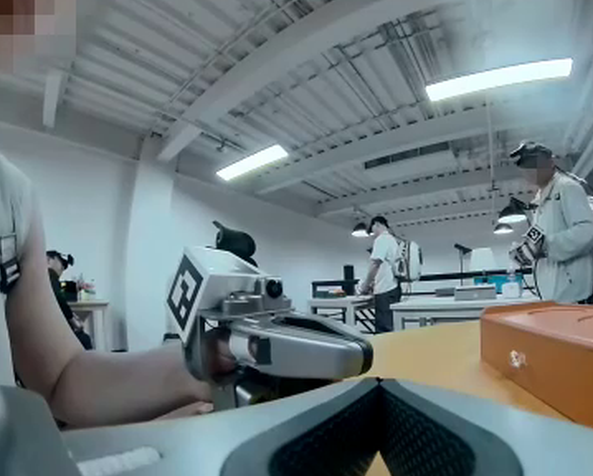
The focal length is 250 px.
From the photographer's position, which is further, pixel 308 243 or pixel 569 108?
pixel 308 243

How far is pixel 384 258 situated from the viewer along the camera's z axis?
2.260 m

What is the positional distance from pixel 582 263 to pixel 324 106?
299.0cm

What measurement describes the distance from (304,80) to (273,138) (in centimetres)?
115.6

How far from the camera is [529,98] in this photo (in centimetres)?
181.9

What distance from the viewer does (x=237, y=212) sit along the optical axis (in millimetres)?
4538

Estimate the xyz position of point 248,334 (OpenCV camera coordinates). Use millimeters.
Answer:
(-36, 67, 176)

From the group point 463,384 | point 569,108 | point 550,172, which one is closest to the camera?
point 463,384

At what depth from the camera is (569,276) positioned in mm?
649

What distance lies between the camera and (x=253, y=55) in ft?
6.803

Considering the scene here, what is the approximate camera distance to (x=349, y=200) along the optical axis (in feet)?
16.465

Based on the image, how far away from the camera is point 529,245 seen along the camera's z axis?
2.569 feet

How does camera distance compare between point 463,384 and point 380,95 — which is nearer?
point 463,384

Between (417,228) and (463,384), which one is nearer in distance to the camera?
(463,384)

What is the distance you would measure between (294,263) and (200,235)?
1820 mm

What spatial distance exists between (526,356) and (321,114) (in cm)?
331.7

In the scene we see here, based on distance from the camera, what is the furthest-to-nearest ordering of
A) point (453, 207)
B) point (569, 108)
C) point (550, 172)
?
point (453, 207), point (569, 108), point (550, 172)

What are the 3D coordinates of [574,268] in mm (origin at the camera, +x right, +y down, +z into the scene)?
(1178, 113, 635)

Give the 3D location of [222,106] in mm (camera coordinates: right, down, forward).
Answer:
(-803, -1303, 2516)

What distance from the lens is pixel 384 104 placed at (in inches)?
105.69

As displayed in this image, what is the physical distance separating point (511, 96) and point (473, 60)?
0.720 metres

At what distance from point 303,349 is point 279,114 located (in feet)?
11.132

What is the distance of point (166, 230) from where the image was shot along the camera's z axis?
3.581 meters
